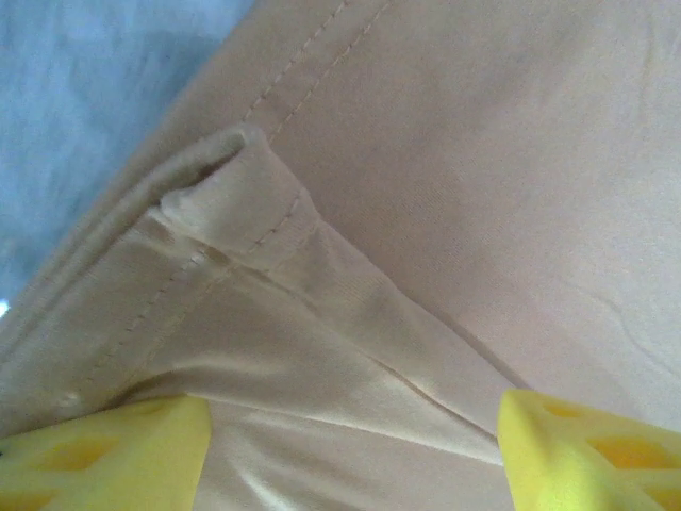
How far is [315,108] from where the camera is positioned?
0.08 metres

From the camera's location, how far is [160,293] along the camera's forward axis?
7.7 centimetres

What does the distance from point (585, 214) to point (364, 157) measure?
0.07 m

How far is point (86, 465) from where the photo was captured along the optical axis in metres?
0.07

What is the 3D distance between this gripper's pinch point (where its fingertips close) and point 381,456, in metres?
0.04

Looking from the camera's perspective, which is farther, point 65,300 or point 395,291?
point 395,291

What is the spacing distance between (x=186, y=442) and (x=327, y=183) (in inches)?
2.36

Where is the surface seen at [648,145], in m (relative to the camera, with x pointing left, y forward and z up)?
(-0.086, 0.117, 0.031)

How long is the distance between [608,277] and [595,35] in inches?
2.75

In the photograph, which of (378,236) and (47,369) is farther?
(378,236)

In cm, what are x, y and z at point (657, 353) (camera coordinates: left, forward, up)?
(-11.3, 15.0, -3.6)

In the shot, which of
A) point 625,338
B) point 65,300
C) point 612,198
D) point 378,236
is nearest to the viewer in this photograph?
point 65,300

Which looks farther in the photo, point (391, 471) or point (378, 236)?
point (391, 471)

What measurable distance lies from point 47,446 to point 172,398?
0.02m

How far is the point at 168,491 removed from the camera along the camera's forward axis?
76 millimetres

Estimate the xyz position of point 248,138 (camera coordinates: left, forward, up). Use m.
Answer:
(0.017, 0.071, 0.020)

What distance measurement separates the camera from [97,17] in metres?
0.07

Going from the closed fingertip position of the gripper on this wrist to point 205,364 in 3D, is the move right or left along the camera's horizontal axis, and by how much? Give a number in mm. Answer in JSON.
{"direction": "left", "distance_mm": 31}

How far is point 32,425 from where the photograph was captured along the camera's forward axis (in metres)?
0.07

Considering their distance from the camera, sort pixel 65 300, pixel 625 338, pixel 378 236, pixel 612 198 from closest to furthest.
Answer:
pixel 65 300
pixel 378 236
pixel 612 198
pixel 625 338

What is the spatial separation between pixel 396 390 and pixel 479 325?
0.03 meters

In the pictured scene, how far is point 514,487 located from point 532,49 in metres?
0.10

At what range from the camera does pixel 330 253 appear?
0.09 m

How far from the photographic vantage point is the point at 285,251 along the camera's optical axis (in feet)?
0.27

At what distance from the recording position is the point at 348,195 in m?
0.09

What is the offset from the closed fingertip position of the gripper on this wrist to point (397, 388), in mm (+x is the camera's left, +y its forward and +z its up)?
(-12, 15, 1)

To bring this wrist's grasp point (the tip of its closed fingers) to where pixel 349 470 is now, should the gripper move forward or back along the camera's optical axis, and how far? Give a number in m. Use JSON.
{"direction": "forward", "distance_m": 0.024}
